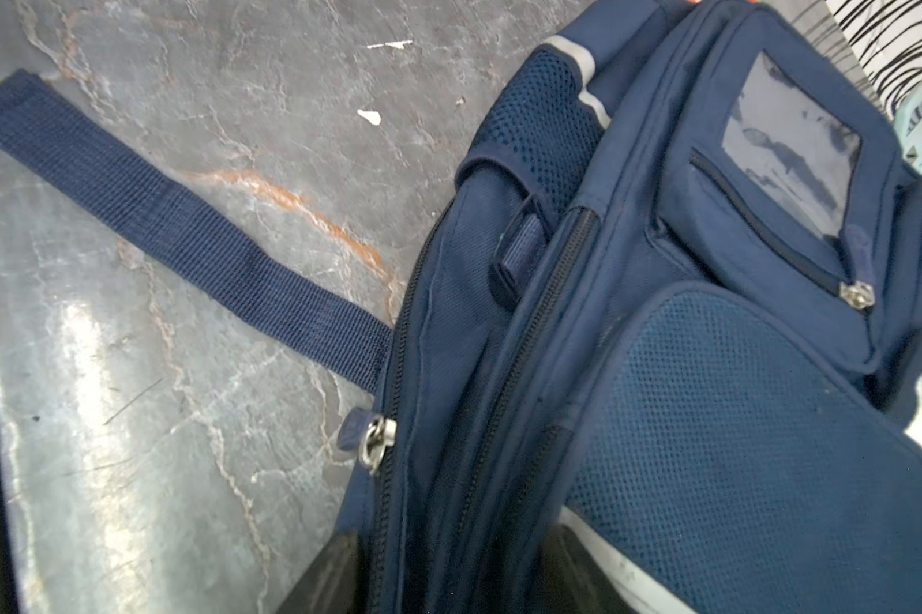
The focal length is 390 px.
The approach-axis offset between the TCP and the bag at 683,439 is 2.6 centimeters.
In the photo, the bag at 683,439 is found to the right of the gripper.
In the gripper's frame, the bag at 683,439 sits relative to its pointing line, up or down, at 0.8 centimeters up.
